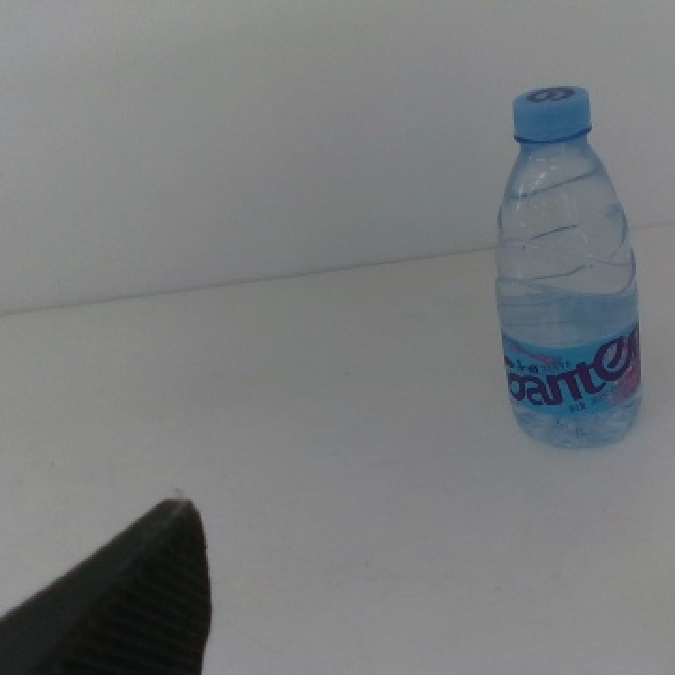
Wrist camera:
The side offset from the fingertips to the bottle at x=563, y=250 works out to 5.5 centimeters right.
